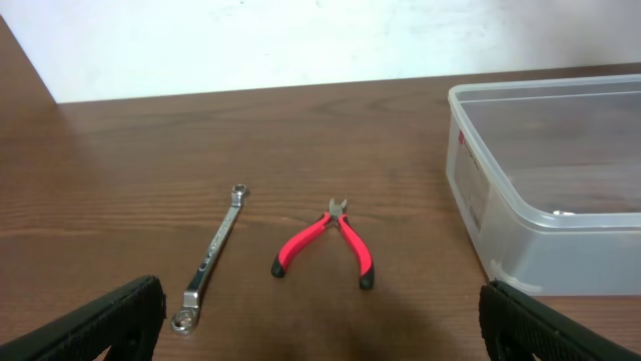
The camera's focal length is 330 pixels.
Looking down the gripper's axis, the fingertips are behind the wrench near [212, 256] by 6.6 in.
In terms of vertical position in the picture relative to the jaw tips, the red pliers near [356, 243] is further up.
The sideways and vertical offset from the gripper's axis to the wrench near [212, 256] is 4.0 in left and 4.8 in down.
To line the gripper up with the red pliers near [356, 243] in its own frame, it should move 1.2 in right and 4.1 in down.
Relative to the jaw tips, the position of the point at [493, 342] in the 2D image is lower.
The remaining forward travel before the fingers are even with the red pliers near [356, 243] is 6.5 in.
